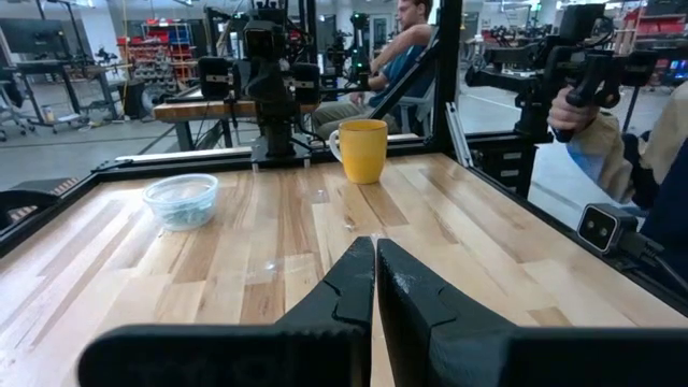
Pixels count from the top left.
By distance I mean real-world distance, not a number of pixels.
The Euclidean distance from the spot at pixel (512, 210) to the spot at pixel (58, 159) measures 4.15 metres.
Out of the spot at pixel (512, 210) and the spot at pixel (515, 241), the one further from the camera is the spot at pixel (512, 210).
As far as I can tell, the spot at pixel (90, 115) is 4.46 metres from the camera.
